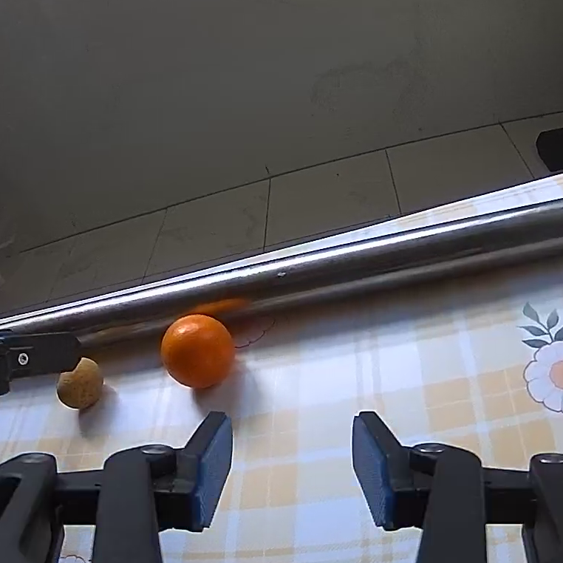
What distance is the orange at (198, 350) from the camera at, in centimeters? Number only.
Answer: 26.1
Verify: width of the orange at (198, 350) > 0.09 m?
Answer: No.
